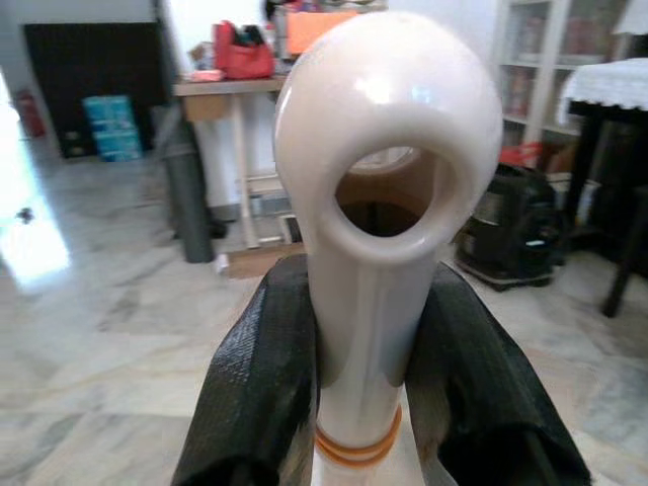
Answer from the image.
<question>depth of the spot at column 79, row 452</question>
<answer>92.4 cm.</answer>
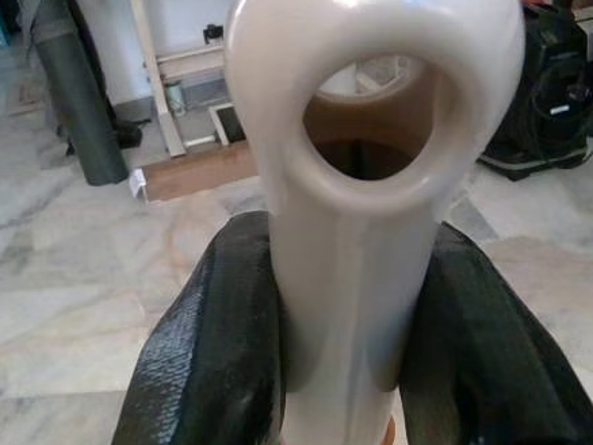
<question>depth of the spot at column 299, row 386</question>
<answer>8.5 cm.</answer>
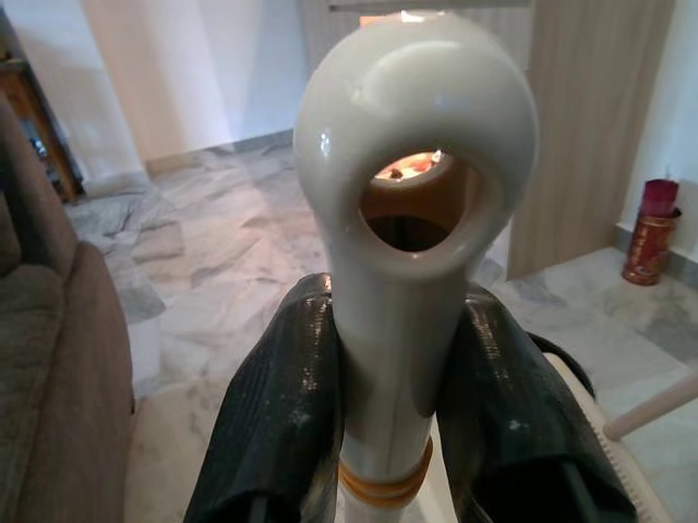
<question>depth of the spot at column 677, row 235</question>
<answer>127.5 cm.</answer>
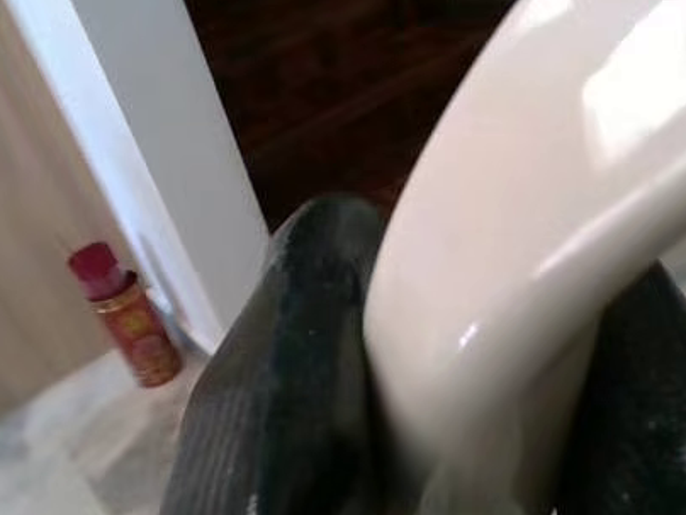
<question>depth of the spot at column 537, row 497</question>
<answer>6.7 cm.</answer>
